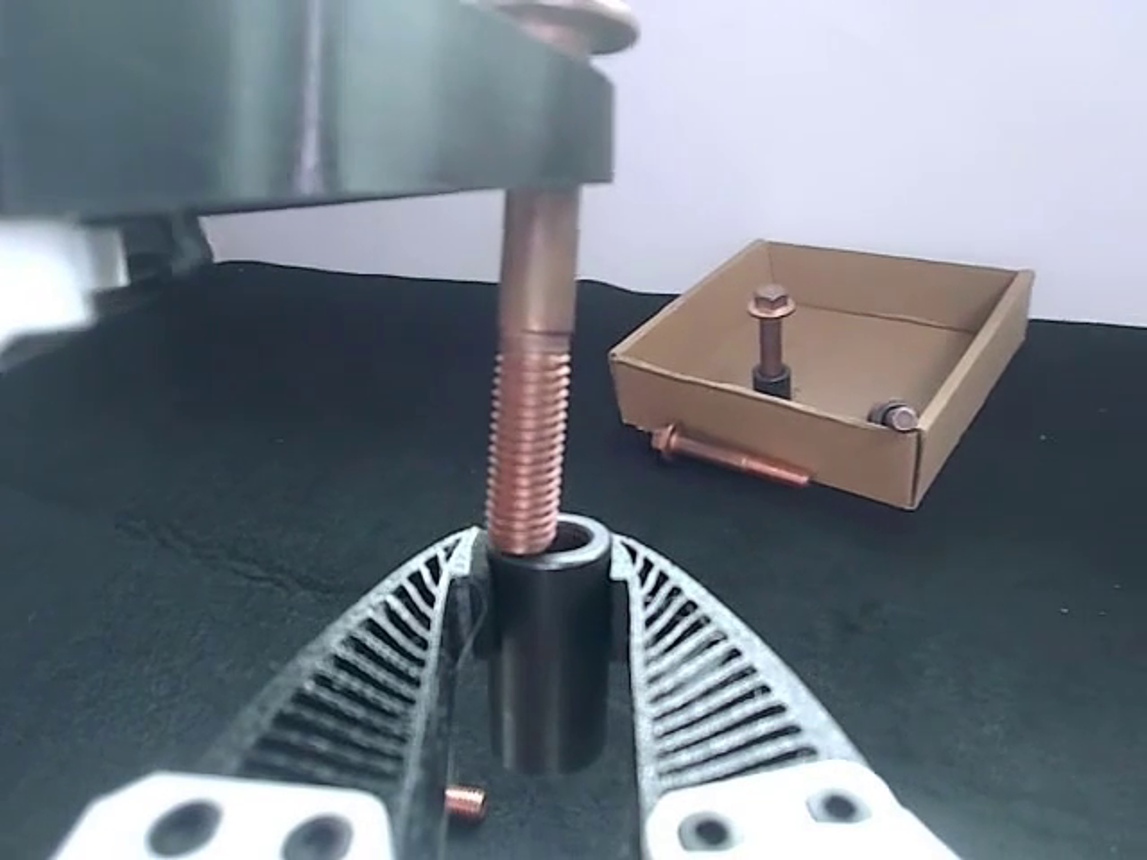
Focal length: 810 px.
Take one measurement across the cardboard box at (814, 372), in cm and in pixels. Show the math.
Physical size ≈ 18.7 cm
Endpoints: (614, 350), (988, 392)
Size in the image = √((988 − 614)² + (392 − 350)²) = 376 px
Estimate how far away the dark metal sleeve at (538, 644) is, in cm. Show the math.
Physical size ≈ 1.8 cm
Endpoints: (493, 644), (610, 644)
Size in the image = 610 − 493 = 117 px
Distance = focal length × physical size / size in the image = 810 × 1.8 / 117 = 12.5 cm
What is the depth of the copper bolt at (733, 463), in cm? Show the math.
Physical size ≈ 8.0 cm
Endpoints: (653, 436), (801, 487)
Size in the image = √((801 − 653)² + (487 − 436)²) = 157 px
Distance = focal length × physical size / size in the image = 810 × 8.0 / 157 = 41.3 cm
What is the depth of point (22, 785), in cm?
29.4
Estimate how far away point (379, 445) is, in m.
0.470
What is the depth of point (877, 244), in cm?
54.1
